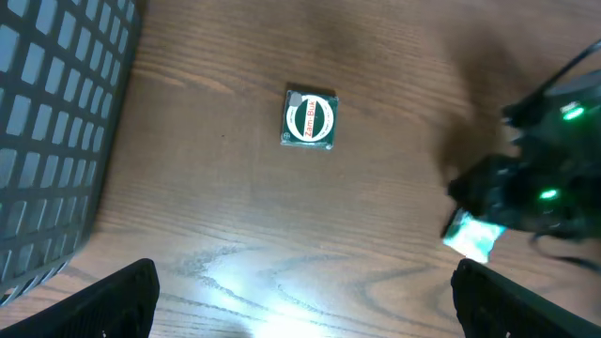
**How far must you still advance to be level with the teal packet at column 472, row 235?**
About 8.7 inches along the axis.

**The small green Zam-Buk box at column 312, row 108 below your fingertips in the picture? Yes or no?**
No.

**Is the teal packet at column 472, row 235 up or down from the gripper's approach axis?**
You'd move down.

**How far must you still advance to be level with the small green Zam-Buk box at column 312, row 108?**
About 11.3 inches along the axis.

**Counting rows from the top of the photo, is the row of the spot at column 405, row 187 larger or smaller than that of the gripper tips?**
The row number is smaller for the spot at column 405, row 187.

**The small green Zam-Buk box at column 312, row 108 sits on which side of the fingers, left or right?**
Confirmed: right.

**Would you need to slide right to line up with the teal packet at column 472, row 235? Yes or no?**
Yes

